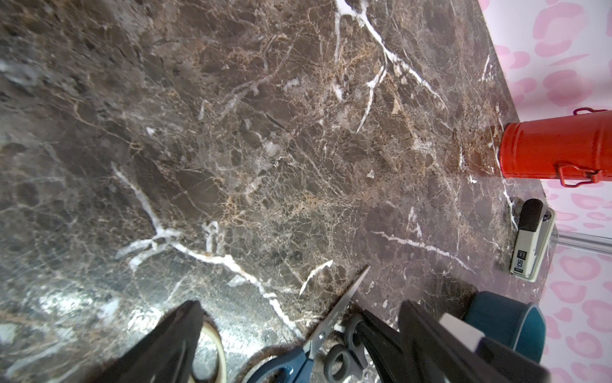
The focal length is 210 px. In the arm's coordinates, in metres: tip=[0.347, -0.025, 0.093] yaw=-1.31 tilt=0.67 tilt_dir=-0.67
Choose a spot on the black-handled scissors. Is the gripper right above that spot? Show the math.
Black-handled scissors: at (349, 355)
Spot straight below the gripper: (243, 255)
Offset right in the picture ≈ 0.101 m
Offset up in the picture ≈ -0.115 m
Picture right, in the arm's axes = (cos(yaw), sin(yaw)) = (cos(-1.31), sin(-1.31)) = (0.258, -0.966)
Picture up, in the arm's axes = (-sin(yaw), cos(yaw)) = (0.966, 0.258)
Move = offset right × picture right + offset up × picture up = 0.101 × (0.258, -0.966) + (-0.115) × (0.966, 0.258) = (-0.085, -0.127) m
Goal = tip + move = (0.347, -0.025) + (-0.085, -0.127) = (0.262, -0.152) m
Length of the move = √((-0.085)² + (-0.127)²) = 0.153 m
Lined up (within 0.02 m)? 0.153 ≥ 0.02, so no
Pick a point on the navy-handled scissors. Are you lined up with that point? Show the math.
Navy-handled scissors: at (294, 364)
Spot straight below the gripper: (243, 255)
Offset right in the picture ≈ 0.039 m
Offset up in the picture ≈ -0.096 m
Picture right, in the arm's axes = (cos(yaw), sin(yaw)) = (cos(-1.31), sin(-1.31)) = (0.258, -0.966)
Picture up, in the arm's axes = (-sin(yaw), cos(yaw)) = (0.966, 0.258)
Move = offset right × picture right + offset up × picture up = 0.039 × (0.258, -0.966) + (-0.096) × (0.966, 0.258) = (-0.083, -0.062) m
Goal = tip + move = (0.347, -0.025) + (-0.083, -0.062) = (0.264, -0.087) m
Length of the move = √((-0.083)² + (-0.062)²) = 0.104 m
Lined up (within 0.02 m)? 0.104 ≥ 0.02, so no
